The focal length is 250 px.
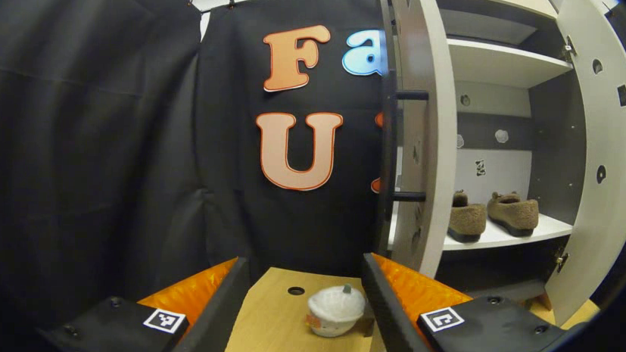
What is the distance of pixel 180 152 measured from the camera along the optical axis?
2.817 ft

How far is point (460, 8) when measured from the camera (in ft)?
1.40

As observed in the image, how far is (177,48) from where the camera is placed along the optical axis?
0.81 m

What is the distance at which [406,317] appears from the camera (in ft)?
0.26

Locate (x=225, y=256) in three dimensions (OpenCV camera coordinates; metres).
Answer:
(-0.390, 0.423, 0.996)

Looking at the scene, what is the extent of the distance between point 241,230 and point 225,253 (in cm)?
14.6

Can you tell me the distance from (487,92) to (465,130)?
0.18 meters

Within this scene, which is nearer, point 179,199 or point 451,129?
point 451,129

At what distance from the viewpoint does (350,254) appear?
3.100ft

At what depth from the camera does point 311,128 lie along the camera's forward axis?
0.90m

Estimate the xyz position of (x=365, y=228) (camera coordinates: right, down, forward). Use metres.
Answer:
(0.203, 0.235, 0.914)

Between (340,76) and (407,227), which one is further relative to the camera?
(340,76)

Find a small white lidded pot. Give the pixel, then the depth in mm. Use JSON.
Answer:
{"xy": [335, 310], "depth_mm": 475}

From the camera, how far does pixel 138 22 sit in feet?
1.87

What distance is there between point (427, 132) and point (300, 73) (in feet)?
2.69

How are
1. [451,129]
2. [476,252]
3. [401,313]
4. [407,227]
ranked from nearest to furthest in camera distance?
[401,313]
[451,129]
[407,227]
[476,252]

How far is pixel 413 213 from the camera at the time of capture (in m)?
0.26

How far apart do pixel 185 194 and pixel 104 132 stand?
433 mm

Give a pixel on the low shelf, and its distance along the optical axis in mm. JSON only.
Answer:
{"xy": [502, 236], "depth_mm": 391}

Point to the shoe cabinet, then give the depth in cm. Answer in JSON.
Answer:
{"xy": [502, 71], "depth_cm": 47.2}
